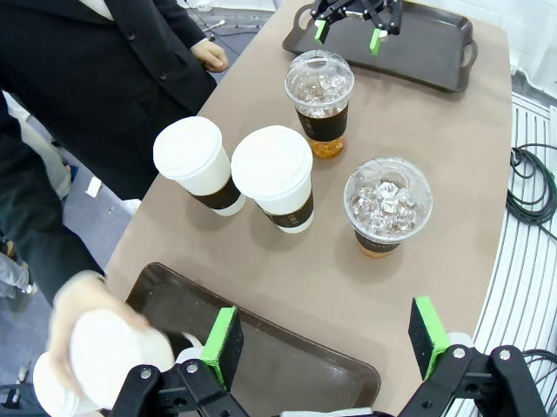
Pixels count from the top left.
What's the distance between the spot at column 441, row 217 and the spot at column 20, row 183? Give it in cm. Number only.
61.1
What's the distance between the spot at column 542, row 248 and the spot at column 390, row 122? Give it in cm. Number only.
42.4
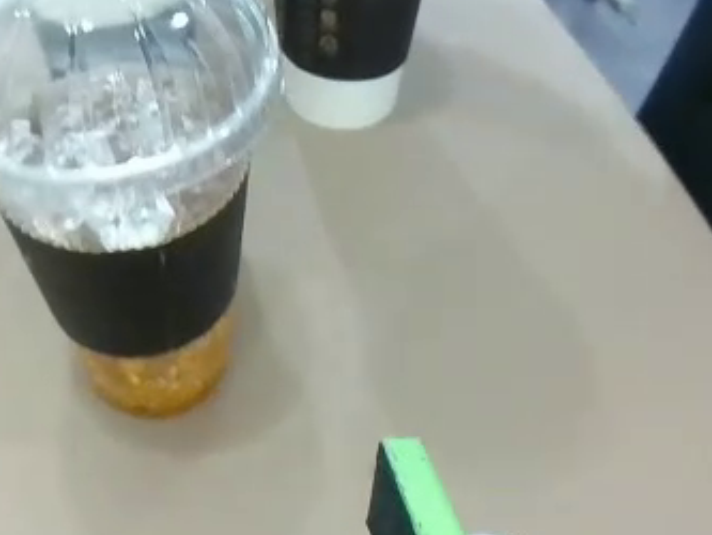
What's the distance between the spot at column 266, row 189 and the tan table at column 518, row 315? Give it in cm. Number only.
13.0
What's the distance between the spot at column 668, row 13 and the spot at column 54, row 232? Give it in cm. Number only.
246.6
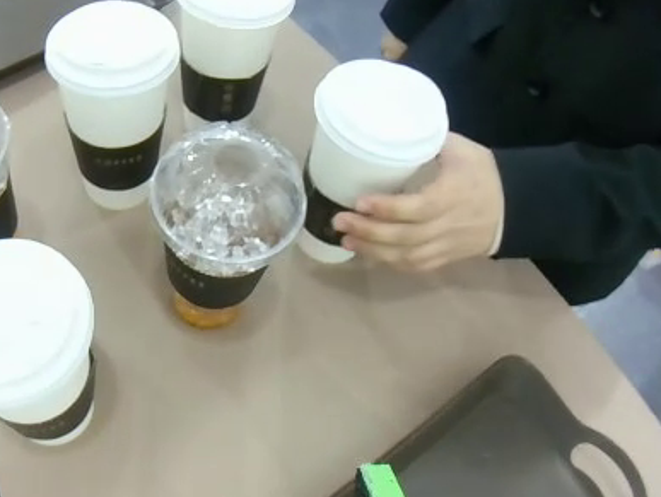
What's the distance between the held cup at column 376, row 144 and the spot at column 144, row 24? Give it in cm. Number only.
17.4
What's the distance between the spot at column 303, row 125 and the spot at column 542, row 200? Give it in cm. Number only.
24.9
